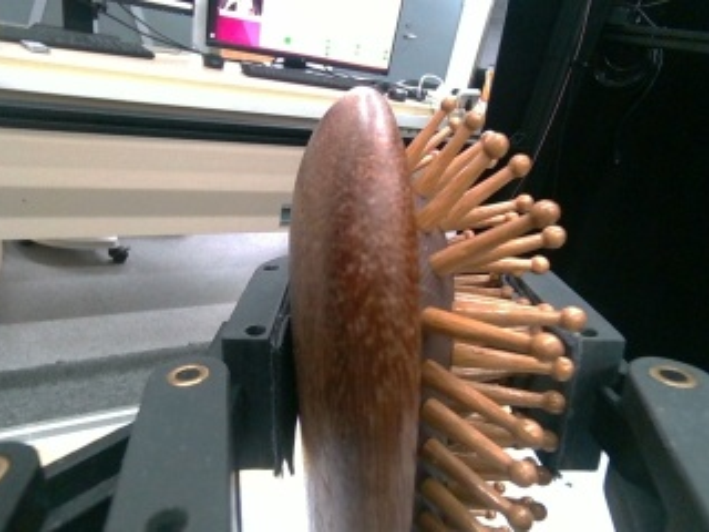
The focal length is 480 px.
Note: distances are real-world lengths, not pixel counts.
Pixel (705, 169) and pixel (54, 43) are 5 ft apart.
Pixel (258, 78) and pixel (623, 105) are 3 ft apart.
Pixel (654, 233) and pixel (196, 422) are 5 ft apart.
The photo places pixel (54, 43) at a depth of 4 ft.
